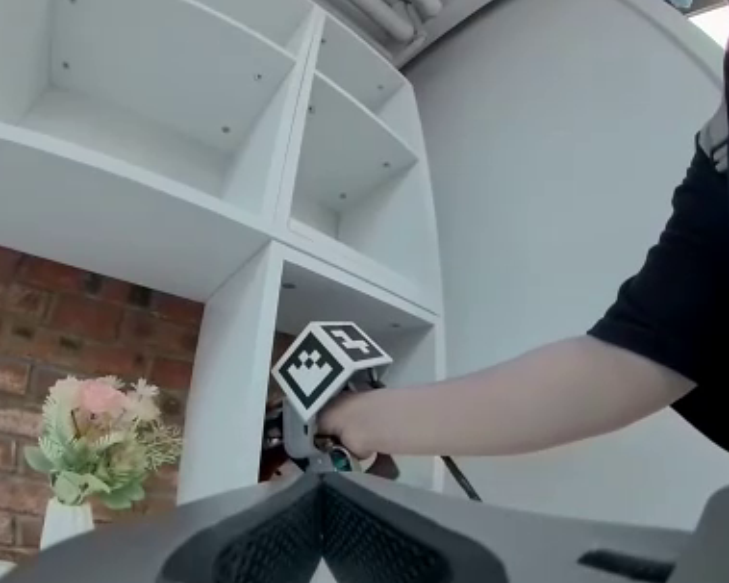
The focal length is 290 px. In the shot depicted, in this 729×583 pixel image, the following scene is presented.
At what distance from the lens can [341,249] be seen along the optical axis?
32.5cm

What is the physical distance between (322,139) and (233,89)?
18.1 centimetres

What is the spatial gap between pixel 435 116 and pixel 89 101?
1173mm

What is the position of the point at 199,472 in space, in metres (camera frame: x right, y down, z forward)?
(-0.178, 0.198, 0.248)

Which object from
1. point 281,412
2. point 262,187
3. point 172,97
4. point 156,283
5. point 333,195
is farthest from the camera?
point 333,195

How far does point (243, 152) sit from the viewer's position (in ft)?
1.44

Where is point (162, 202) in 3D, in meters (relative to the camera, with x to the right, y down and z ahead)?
(-0.167, -0.081, 0.209)

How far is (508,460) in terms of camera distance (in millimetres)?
581

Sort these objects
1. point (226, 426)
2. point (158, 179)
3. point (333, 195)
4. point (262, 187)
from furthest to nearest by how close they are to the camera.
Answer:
point (333, 195) → point (262, 187) → point (226, 426) → point (158, 179)

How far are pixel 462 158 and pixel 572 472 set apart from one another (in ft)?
3.15

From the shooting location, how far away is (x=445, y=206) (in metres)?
0.97

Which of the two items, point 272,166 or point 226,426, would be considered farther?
point 272,166

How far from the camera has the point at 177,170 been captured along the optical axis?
45.3 centimetres

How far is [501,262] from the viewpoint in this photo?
77.6 cm

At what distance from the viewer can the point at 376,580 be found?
64 millimetres

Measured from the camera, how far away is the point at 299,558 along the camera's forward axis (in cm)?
7.2

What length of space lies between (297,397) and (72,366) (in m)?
0.38

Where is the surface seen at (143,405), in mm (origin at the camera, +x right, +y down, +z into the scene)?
(-253, 126, 258)

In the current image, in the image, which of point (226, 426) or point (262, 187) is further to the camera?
point (262, 187)

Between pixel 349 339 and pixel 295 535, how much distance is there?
20.4cm

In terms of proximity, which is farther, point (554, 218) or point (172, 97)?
point (554, 218)

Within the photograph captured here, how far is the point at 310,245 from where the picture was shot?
0.966ft

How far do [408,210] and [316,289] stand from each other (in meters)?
0.30
